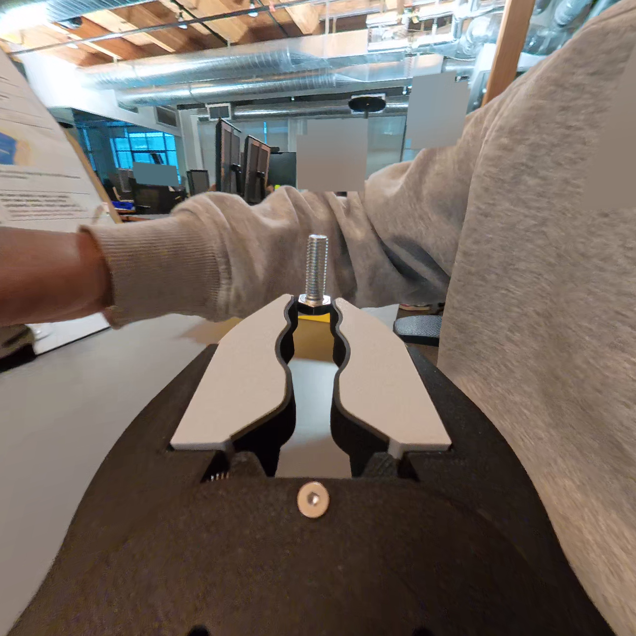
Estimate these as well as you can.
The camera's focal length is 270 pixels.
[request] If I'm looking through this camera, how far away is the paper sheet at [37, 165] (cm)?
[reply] 39.1
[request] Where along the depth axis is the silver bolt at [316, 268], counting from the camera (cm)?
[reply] 12.8
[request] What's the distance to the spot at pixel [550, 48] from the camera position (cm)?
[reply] 270.5
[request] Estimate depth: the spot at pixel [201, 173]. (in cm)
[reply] 334.1
